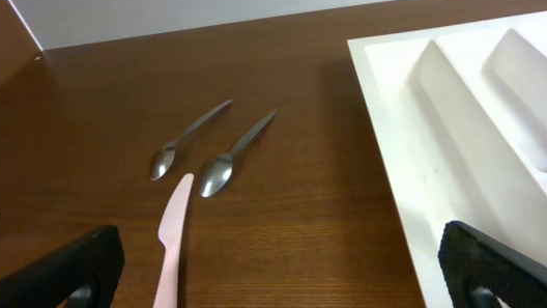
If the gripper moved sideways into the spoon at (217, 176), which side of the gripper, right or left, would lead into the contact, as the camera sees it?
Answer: left
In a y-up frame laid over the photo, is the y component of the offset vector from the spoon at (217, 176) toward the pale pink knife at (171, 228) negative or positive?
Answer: negative
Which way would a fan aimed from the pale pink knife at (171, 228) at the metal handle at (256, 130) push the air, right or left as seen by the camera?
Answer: right
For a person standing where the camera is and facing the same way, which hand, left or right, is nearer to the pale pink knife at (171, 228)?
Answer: left
